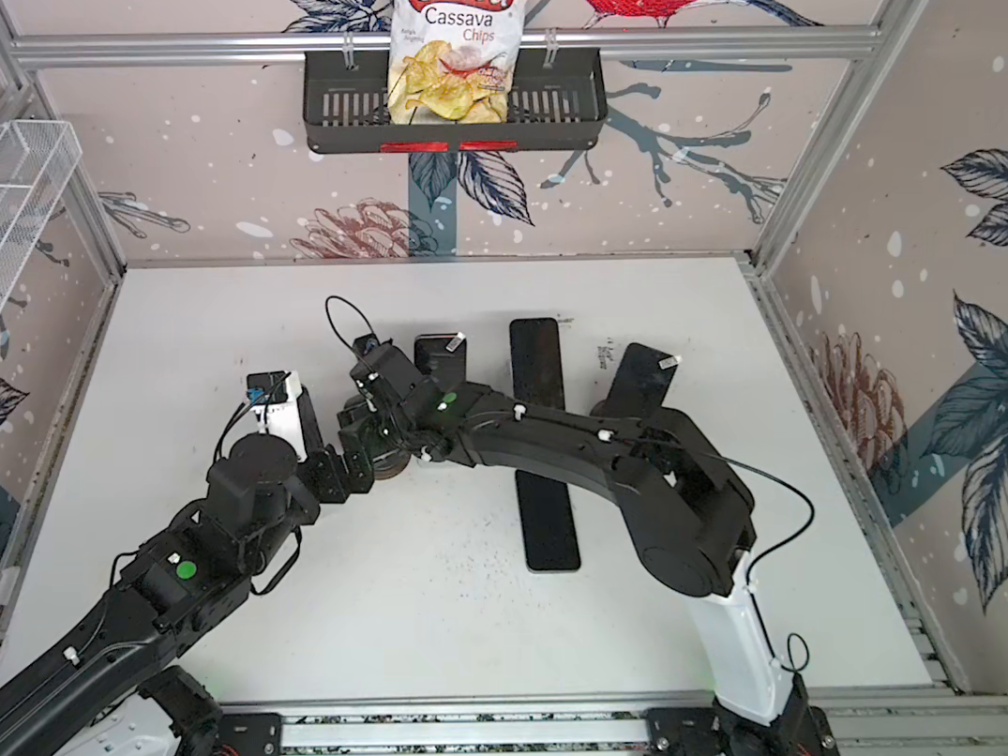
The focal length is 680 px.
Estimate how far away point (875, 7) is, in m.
0.928
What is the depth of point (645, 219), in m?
1.230
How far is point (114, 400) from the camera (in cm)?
107.3
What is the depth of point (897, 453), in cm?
94.4
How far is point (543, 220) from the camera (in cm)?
123.0
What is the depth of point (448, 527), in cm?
91.9
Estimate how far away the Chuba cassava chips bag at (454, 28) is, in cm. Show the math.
Opposite edges: (388, 22), (519, 33)
True size ~ 16.7 cm
Size in pixels = sqrt((519 - 388)**2 + (33 - 22)**2) = 131 px
Depth = focal length * true size / size in pixels = 680 * 16.7 / 131 = 86.7 cm
